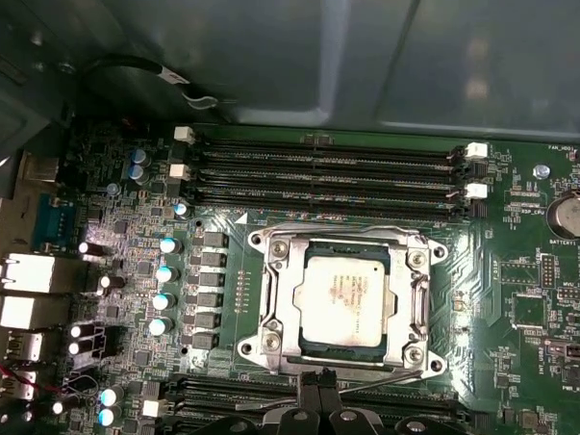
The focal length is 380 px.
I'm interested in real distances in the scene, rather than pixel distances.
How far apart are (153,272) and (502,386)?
18.4 centimetres

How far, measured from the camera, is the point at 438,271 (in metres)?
0.193

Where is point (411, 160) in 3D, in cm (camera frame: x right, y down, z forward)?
(6.3, -3.0, 20.0)

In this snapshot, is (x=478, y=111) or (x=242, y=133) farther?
(x=242, y=133)

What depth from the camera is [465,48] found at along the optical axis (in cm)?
13.7

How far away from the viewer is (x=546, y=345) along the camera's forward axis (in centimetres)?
18.4

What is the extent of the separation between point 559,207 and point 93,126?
0.253 m

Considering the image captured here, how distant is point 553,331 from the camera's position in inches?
7.30

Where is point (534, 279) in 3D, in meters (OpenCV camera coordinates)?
(0.123, 0.031, 0.190)

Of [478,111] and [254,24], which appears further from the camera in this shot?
[478,111]

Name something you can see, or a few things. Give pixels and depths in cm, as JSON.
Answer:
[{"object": "thin metal lever rod", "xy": [390, 380], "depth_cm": 18.2}, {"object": "cpu cover", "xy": [279, 296], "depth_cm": 18.9}]

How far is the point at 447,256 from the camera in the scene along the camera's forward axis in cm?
19.4

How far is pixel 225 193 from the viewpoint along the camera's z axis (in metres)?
0.204

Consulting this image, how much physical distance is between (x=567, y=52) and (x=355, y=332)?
0.140 metres

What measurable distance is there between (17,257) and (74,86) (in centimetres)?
8.4

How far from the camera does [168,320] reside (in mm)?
194

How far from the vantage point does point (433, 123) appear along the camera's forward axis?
0.198 m
